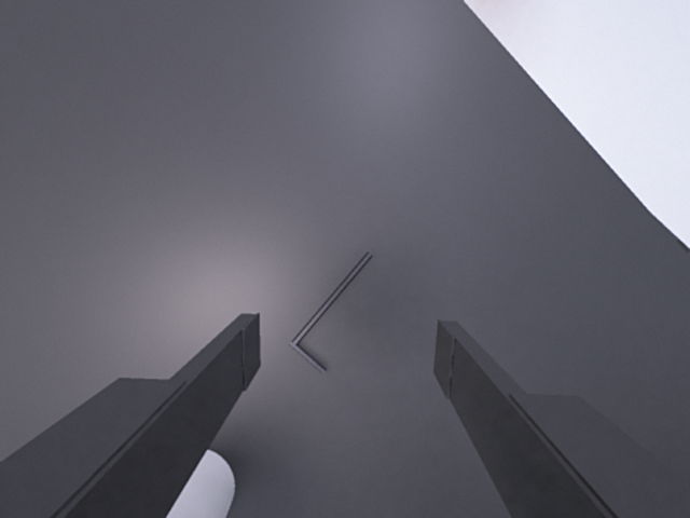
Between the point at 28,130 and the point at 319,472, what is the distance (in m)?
0.30

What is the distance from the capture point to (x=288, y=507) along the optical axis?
0.583 feet

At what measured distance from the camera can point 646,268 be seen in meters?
0.17

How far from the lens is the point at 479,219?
173 mm

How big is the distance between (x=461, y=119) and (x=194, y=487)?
260 mm

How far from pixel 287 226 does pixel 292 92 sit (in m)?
0.09

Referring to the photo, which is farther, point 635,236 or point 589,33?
point 589,33

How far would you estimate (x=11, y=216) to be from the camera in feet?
0.62

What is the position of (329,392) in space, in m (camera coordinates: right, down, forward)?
(-0.010, 0.084, 0.177)

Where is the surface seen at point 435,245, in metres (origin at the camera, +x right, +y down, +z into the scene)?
(0.056, -0.008, 0.174)

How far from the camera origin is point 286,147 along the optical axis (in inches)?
7.07

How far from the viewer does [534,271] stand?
17.1 centimetres

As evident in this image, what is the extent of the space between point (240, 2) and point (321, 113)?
0.09 m

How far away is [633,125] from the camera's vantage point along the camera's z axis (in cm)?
92.5

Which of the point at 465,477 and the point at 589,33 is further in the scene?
the point at 589,33

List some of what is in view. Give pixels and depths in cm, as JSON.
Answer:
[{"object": "hex key", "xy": [322, 311], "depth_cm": 17.4}]

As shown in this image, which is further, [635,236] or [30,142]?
[30,142]

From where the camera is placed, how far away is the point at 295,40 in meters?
0.18
